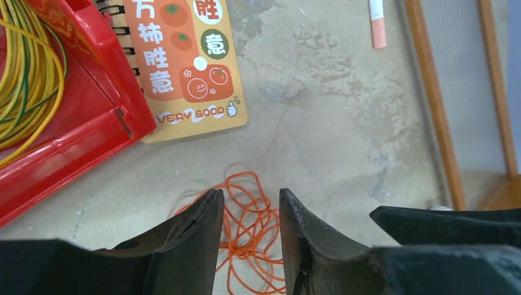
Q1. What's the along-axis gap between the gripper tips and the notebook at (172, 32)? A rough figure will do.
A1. 10 centimeters ahead.

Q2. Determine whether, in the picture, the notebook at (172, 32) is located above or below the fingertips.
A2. In the picture, the notebook at (172, 32) is above the fingertips.

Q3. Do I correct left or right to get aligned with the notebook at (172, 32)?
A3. Left!

